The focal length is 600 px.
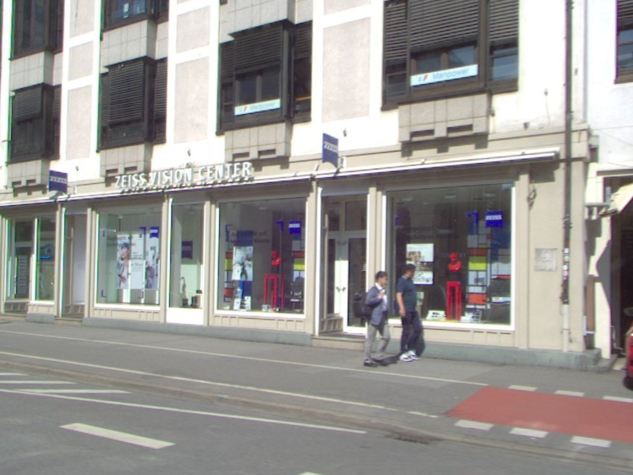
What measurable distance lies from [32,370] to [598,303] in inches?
407

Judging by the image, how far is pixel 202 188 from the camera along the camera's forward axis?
1487cm

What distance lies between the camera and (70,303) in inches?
711

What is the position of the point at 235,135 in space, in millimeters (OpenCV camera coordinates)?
(-1968, -2368, 14509)

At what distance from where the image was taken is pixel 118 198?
16.5 metres

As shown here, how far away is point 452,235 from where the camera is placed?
25.0 meters

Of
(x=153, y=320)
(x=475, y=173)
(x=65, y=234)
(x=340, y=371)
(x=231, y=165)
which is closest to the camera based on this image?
(x=340, y=371)

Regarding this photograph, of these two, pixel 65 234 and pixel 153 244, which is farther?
pixel 65 234

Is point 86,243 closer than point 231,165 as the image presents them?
No

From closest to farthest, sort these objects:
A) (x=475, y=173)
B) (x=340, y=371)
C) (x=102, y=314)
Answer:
(x=340, y=371) < (x=475, y=173) < (x=102, y=314)

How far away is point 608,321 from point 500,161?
139 inches

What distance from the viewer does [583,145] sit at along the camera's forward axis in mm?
10844

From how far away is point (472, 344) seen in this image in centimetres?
1156

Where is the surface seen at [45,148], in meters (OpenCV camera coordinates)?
(-8.50, -2.69, 18.49)

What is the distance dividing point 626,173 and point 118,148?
12.4m

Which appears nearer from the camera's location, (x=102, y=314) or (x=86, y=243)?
(x=102, y=314)

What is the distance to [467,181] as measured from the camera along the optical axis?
11.8 meters

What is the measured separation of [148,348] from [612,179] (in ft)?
31.6

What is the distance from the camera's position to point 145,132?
1638cm

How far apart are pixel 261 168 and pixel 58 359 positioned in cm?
625

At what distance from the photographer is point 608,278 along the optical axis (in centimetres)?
1148

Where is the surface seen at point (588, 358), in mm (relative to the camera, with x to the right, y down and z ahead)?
(4637, 1990, 10406)

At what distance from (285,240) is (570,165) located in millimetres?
10679
